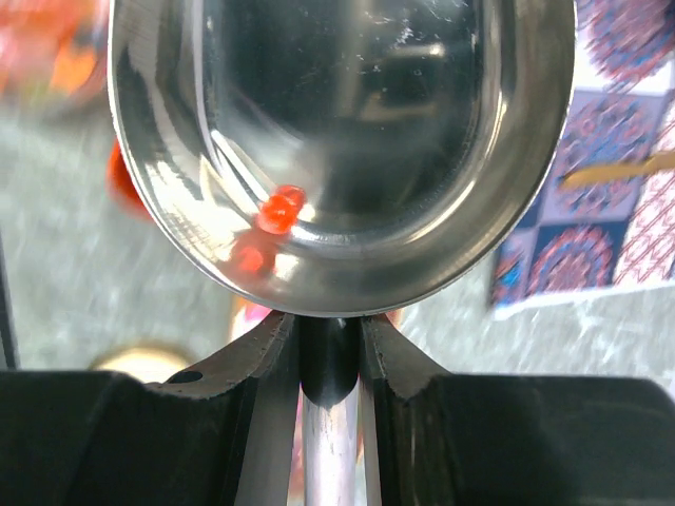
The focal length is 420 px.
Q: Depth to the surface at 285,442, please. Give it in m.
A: Approximately 0.11 m.
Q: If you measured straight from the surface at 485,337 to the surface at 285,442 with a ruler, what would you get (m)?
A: roughly 0.33 m
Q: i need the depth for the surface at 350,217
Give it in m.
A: It's 0.13 m away.
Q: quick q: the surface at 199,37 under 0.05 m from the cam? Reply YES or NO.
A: NO
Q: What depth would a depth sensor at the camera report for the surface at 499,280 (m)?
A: I'd estimate 0.37 m.
